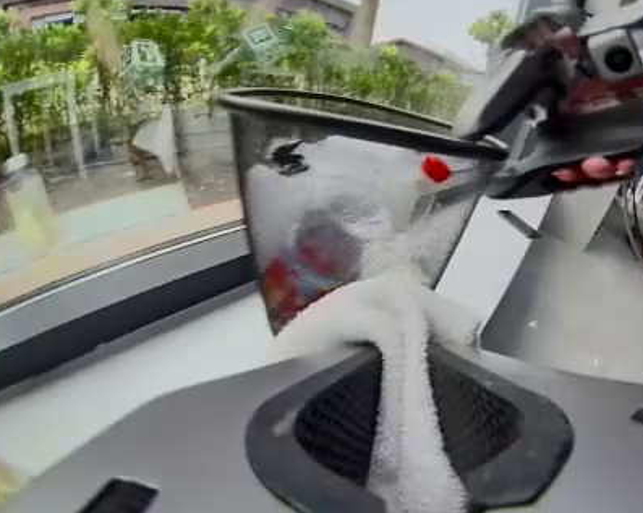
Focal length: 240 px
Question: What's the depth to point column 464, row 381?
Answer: 74 mm

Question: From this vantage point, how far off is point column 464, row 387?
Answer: 74 mm

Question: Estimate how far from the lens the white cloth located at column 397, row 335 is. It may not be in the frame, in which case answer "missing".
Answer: 103 mm

